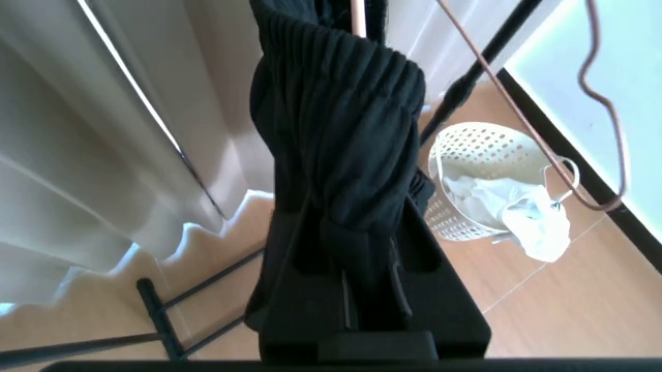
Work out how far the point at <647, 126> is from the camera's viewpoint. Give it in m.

About 1.179 metres.

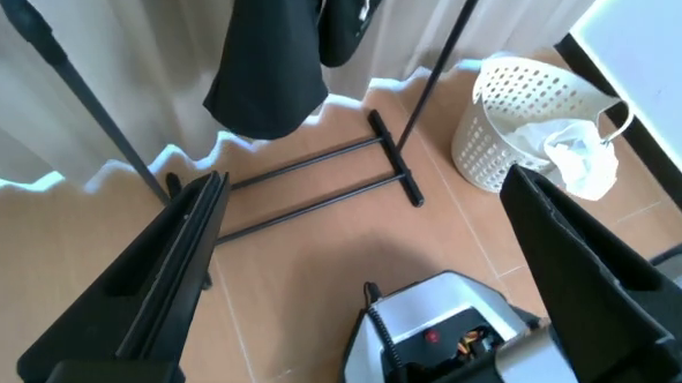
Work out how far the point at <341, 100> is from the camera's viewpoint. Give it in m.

About 1.469 metres.

